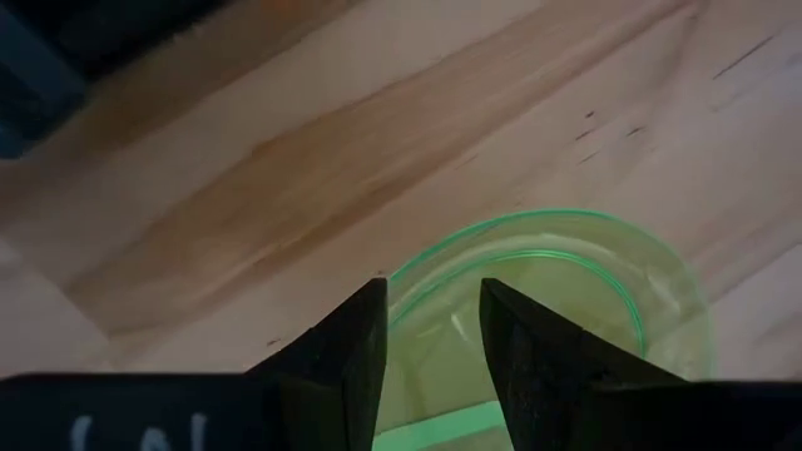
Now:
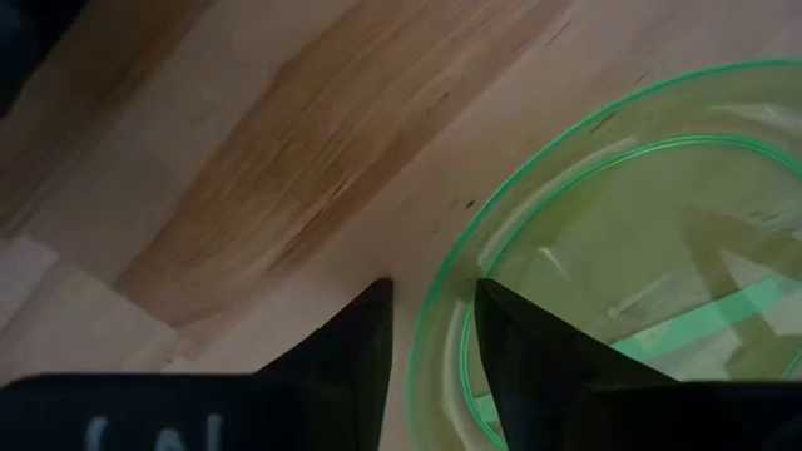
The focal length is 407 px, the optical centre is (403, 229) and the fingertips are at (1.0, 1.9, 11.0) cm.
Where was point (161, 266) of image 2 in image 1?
[115, 280]
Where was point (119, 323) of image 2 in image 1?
[59, 326]
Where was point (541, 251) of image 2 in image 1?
[451, 319]
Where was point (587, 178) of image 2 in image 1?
[474, 270]
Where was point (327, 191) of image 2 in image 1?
[275, 241]
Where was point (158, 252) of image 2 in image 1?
[116, 268]
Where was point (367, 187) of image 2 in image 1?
[307, 244]
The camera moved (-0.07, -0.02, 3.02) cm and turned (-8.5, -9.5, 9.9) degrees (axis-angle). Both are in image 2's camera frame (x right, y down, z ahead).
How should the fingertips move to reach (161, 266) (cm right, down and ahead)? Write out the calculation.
In image 1: (115, 280)
Lens distortion: small
Corrected for the turn = (115, 280) rotated by (8.5, 9.5, -9.9) degrees = (216, 256)
Parallax in x = 216 - 161 = 55 px
Pixels from centre = 216 - 403 = -187 px
Depth = (focal length * move right - pixels from centre * move ahead) / parallax = (407 * (-0.07) - (-187) * 3.02) / 55 = (-28.49 - (-564.74)) / 55 = 536.25 / 55 = 9.8 cm
Right of the camera = (x - centre x) * depth / focal length = (161 - 403) * 9.8 / 407 = -5.8 cm
Down from the camera = (y - centre y) * depth / focal length = (266 - 229) * 9.8 / 407 = 0.9 cm
From the fingertips = (right, down, depth) - fingertips = (-5.8, 0.9, 9.8) - (1.0, 1.9, 11.0) = (-6.8, -1.0, -1.2) cm
Between the fingers? no
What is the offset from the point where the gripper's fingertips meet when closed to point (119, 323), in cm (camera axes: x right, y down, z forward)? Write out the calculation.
In image 1: (59, 326)
Lens distortion: small
Corrected for the turn = (59, 326) rotated by (8.5, 9.5, -9.9) degrees = (182, 301)
Parallax in x = 182 - 119 = 63 px
Pixels from centre = 182 - 403 = -221 px
Depth = (focal length * move right - pixels from centre * move ahead) / parallax = (407 * (-0.07) - (-221) * 3.02) / 63 = (-28.49 - (-667.42)) / 63 = 638.93 / 63 = 10.1 cm
Right of the camera = (x - centre x) * depth / focal length = (119 - 403) * 10.1 / 407 = -7.0 cm
Down from the camera = (y - centre y) * depth / focal length = (323 - 229) * 10.1 / 407 = 2.3 cm
From the fingertips = (right, down, depth) - fingertips = (-7.0, 2.3, 10.1) - (1.0, 1.9, 11.0) = (-8.0, 0.4, -0.9) cm
Between the fingers? no
